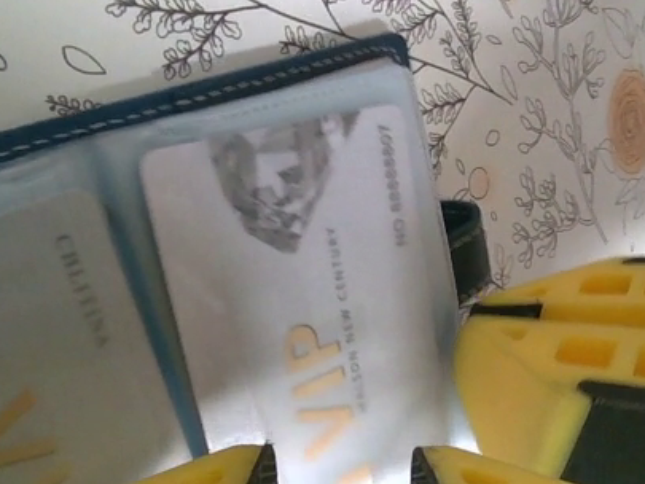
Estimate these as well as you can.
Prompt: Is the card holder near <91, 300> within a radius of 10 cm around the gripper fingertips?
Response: yes

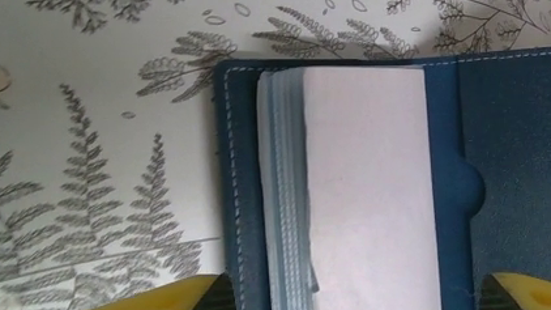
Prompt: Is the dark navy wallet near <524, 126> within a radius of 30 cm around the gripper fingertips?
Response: yes

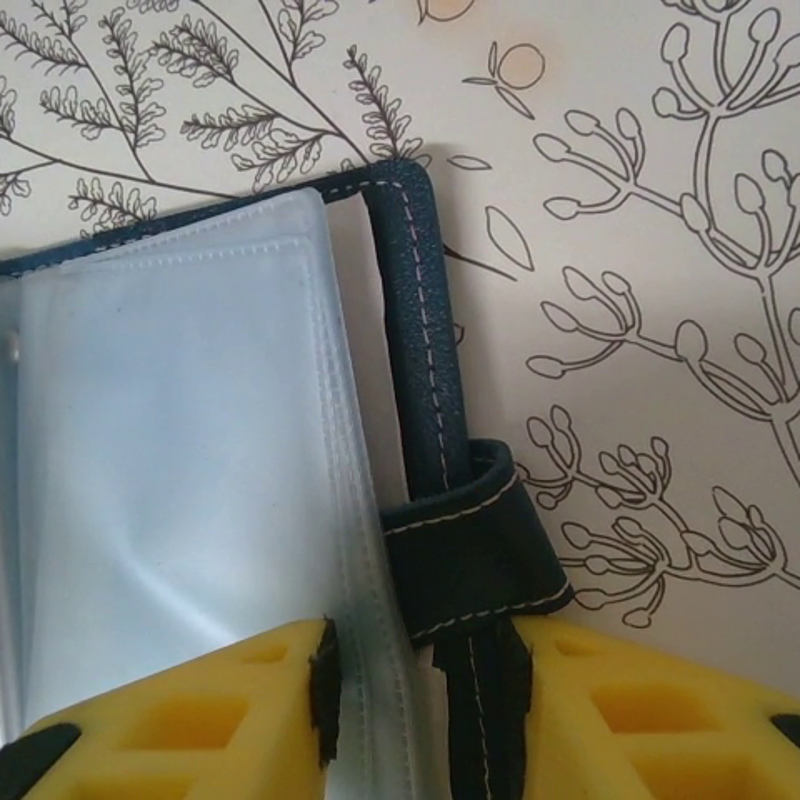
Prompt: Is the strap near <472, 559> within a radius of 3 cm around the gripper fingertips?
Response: yes

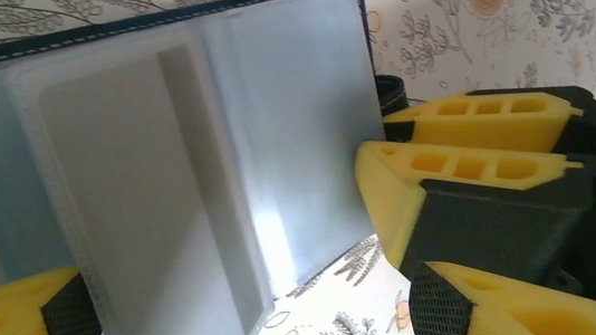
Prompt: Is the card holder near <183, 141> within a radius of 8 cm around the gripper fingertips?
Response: yes

